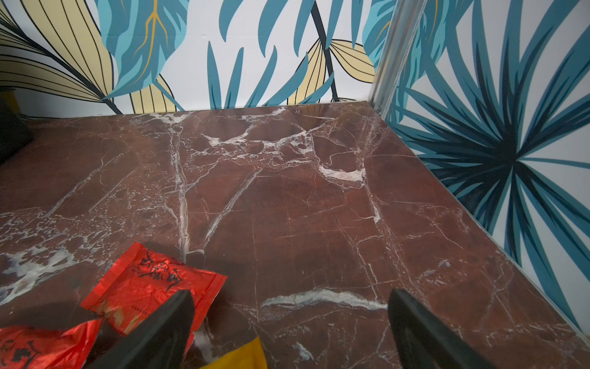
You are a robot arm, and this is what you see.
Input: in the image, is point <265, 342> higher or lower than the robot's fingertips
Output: lower
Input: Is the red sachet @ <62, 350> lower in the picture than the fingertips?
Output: yes
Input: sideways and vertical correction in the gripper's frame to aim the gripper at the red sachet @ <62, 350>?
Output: left 13.9 cm / down 5.4 cm
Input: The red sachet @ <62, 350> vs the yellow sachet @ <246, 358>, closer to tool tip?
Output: yellow sachet
